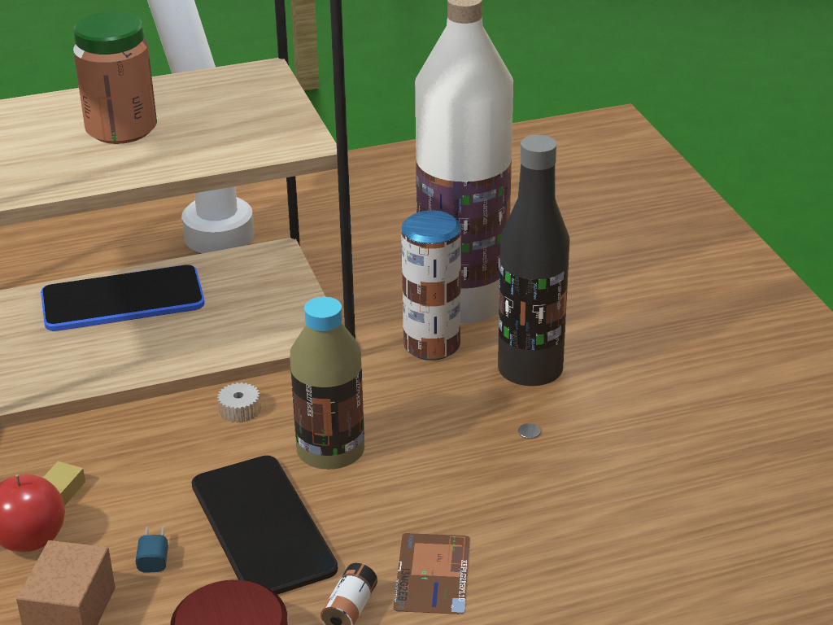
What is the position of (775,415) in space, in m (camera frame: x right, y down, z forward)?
(0.315, 0.090, 1.378)

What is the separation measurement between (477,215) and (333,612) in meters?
0.43

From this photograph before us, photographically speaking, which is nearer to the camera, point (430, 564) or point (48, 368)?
point (430, 564)

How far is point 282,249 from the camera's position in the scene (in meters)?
1.59

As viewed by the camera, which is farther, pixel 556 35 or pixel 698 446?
pixel 556 35

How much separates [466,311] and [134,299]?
0.32m

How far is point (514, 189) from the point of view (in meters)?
1.71

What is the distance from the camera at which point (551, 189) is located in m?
1.32

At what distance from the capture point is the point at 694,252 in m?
1.60

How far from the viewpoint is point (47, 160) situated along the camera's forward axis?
4.363 ft

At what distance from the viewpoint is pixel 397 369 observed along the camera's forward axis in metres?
1.44

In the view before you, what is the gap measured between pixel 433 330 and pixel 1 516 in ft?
1.39

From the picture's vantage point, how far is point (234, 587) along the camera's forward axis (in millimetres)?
1160

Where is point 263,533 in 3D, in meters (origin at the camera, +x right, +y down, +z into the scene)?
(-0.122, 0.175, 1.248)

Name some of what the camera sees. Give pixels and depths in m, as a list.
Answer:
- box (67,586): 1.151 m
- coin (529,430): 1.361 m

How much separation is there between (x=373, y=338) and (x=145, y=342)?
213 mm

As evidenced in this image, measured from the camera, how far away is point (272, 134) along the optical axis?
4.475 ft

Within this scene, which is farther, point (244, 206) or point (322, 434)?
point (244, 206)
